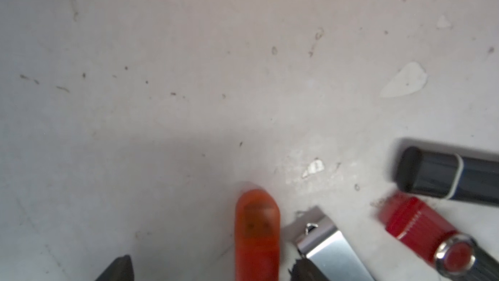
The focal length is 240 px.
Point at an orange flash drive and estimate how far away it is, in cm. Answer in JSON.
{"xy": [258, 266], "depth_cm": 9.1}
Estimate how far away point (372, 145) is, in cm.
9.7
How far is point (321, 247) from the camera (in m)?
0.097
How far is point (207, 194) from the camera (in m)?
0.098
